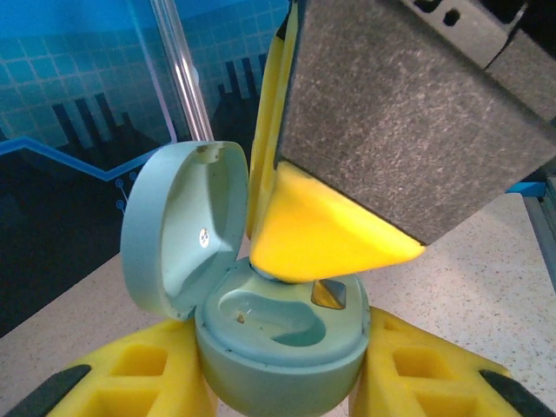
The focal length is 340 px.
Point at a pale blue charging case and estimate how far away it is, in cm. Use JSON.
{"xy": [282, 355], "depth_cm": 6.0}
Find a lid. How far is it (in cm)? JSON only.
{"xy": [184, 217], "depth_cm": 8.3}
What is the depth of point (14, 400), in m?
0.390
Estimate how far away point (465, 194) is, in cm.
6.2
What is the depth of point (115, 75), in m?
0.675
